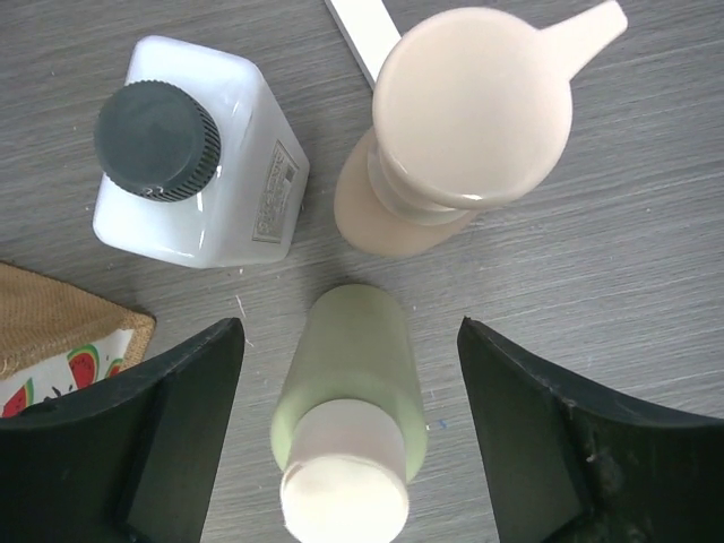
How wide should I open the fingers to get around the dark cap at (x=205, y=182)? 3.7 cm
Which one is farther, camera-wise: the cream cap at (x=345, y=477) or the dark cap at (x=205, y=182)? The dark cap
I want to know how far the peach pump bottle is from the camera. 10.2 cm
